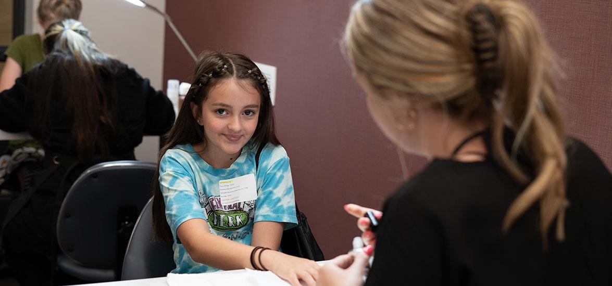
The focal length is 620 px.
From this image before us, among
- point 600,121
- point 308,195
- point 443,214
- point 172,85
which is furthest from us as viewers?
point 172,85

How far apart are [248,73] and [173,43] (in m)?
3.00

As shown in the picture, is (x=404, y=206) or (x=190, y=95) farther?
(x=190, y=95)

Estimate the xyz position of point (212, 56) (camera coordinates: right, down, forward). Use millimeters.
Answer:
(-257, -238, 1699)

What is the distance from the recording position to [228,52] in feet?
5.71

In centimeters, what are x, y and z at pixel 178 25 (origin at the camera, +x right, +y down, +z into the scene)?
(-90, -83, 436)

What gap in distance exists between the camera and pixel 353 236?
7.97 feet

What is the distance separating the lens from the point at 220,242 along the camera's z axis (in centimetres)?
145

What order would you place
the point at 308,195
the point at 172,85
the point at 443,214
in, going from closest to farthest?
the point at 443,214 < the point at 308,195 < the point at 172,85

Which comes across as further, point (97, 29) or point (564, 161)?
point (97, 29)

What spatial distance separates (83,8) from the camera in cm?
438

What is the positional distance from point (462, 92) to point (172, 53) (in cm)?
400

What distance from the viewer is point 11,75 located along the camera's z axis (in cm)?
349

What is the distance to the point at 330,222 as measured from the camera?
2.60 meters

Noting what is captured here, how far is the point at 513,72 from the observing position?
73cm

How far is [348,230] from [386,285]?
5.77 feet

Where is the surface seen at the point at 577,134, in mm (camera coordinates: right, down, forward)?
(659, -21, 1499)

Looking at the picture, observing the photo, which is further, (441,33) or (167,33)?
(167,33)

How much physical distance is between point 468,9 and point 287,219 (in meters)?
0.96

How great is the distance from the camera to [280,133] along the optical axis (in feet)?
9.99

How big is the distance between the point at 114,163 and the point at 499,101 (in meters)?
1.59

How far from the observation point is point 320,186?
2689 mm

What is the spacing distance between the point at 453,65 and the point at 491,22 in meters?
0.08
